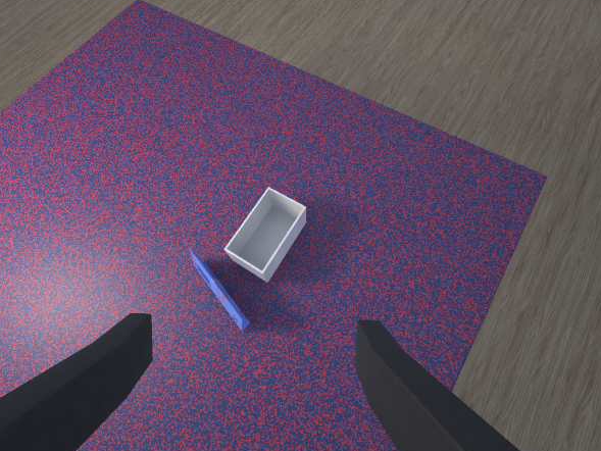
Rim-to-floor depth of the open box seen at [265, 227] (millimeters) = 42
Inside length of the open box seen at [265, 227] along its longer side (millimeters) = 80
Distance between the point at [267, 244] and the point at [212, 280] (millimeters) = 83
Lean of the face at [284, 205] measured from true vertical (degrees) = 1
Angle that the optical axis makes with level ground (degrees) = 69
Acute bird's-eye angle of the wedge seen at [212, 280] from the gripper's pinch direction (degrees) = 49
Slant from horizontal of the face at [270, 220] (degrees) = 1
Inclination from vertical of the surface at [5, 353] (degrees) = 90
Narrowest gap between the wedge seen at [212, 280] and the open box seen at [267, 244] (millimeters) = 26
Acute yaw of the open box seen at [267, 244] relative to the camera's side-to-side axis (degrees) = 59
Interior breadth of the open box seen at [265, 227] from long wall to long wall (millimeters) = 44
